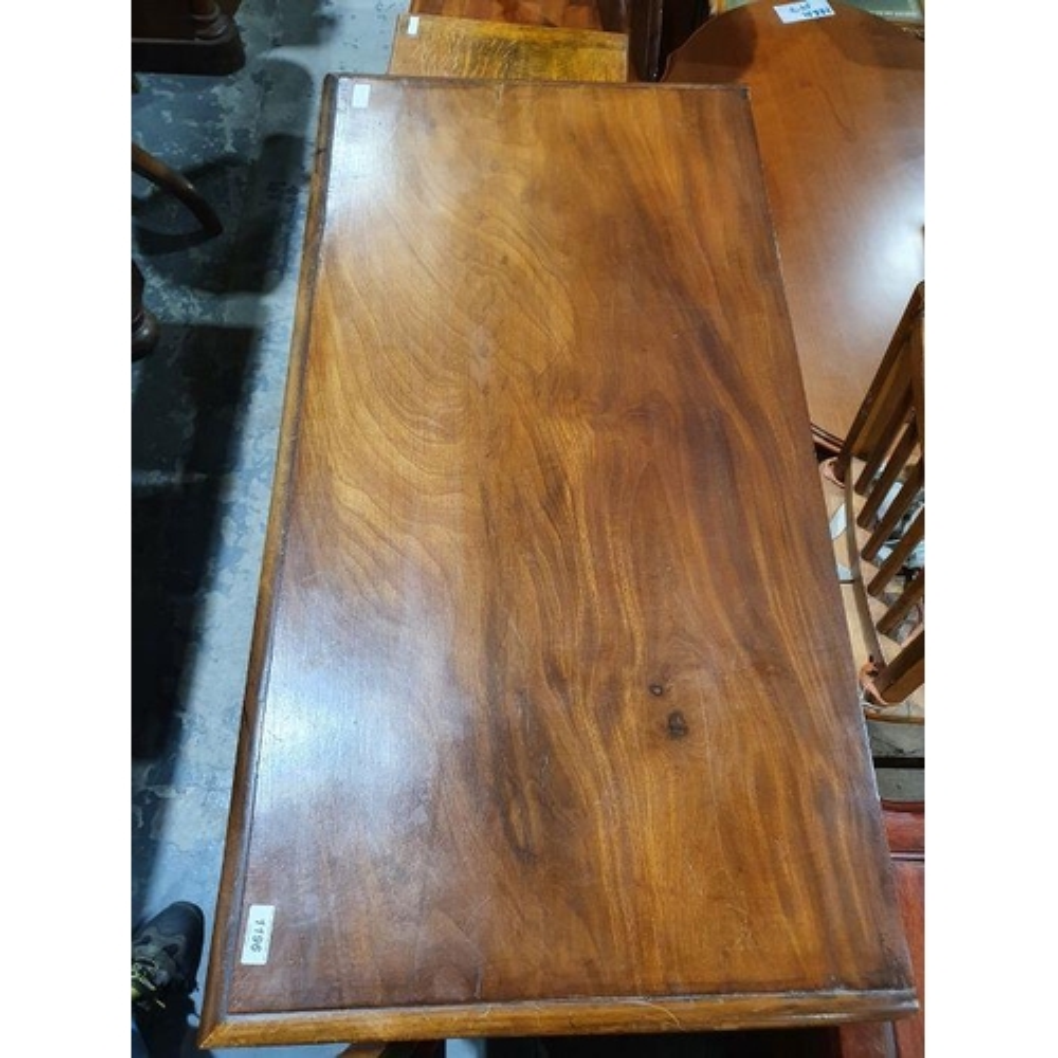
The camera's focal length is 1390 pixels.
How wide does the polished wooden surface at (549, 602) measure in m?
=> Approx. 0.54m
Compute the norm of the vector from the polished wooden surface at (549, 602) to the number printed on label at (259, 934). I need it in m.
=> Approx. 0.39m
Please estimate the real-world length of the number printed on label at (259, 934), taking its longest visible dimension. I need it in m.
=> Approx. 0.05m
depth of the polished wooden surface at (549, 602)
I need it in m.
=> Approx. 1.32m
